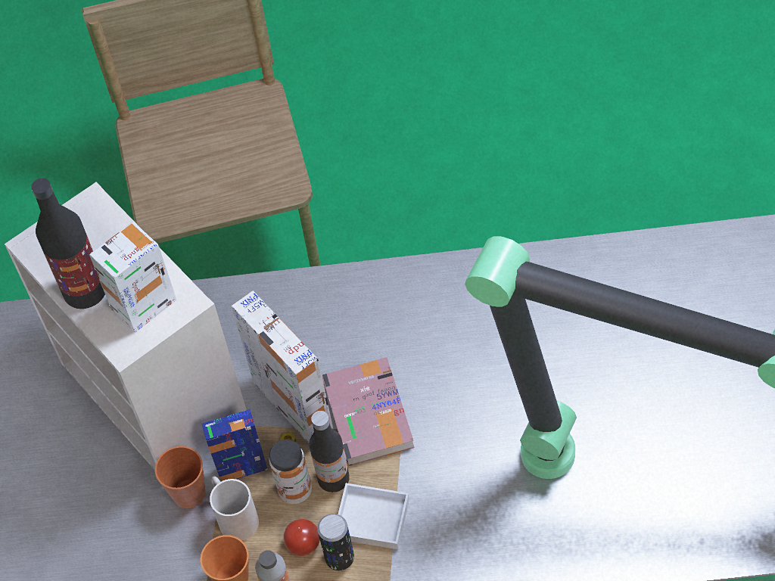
<question>which one is more distant the spot at column 701, row 210 or the spot at column 93, row 366
A: the spot at column 701, row 210 B: the spot at column 93, row 366</question>
<answer>A: the spot at column 701, row 210</answer>
<question>which one is more distant the spot at column 509, row 51 or the tray @ column 374, row 514
A: the tray @ column 374, row 514 B: the spot at column 509, row 51</question>
<answer>B: the spot at column 509, row 51</answer>
<question>Distance of the spot at column 160, row 406 from the lens?
A: 9.4 ft B: 2.4 ft C: 6.0 ft D: 3.8 ft</question>
<answer>A: 9.4 ft</answer>
<question>Q: distance between the bottle @ column 328, row 455 and the tray @ column 374, row 514?
A: 0.3 ft B: 0.5 ft</question>
<answer>B: 0.5 ft</answer>
<question>Estimate how far from the lens the bottle @ column 328, row 455 is.
A: 4.9 ft B: 9.6 ft</question>
<answer>B: 9.6 ft</answer>
<question>I need the actual distance from the cup @ column 182, row 476 to the spot at column 533, row 64, not the on-screen one.
A: 7.1 ft B: 3.7 ft</question>
<answer>A: 7.1 ft</answer>
